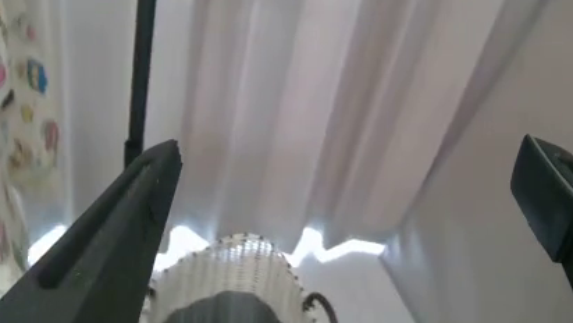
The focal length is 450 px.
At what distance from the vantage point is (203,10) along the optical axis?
1.017 m

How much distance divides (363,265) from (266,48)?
0.862 metres

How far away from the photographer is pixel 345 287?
4.884ft

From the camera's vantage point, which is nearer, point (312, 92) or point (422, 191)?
point (312, 92)

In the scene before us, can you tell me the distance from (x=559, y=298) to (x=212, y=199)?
3.124 feet

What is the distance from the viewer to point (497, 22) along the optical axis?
3.891 feet

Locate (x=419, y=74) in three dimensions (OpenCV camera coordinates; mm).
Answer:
(372, -243, 1237)

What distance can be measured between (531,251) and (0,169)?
43.76 inches

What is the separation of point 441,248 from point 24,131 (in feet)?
3.881

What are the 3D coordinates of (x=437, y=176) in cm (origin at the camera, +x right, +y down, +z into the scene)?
(48.7, 4.8, 142.4)

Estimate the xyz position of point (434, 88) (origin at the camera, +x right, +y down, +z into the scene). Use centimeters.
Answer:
(42.7, -21.0, 127.2)

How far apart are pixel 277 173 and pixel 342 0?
1.740 feet

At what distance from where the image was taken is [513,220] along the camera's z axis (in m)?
1.140

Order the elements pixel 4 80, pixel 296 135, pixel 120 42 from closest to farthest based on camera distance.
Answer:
1. pixel 4 80
2. pixel 120 42
3. pixel 296 135

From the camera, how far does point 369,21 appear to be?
3.664 feet

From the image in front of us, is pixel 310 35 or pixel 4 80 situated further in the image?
pixel 310 35

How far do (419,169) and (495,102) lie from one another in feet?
1.059

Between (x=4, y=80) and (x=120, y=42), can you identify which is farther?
(x=120, y=42)

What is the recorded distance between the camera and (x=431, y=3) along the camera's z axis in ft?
3.673

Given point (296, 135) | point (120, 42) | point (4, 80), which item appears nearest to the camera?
point (4, 80)

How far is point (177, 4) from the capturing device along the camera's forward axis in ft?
3.270

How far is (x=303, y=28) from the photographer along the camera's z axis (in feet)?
3.564

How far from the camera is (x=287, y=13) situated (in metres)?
1.058
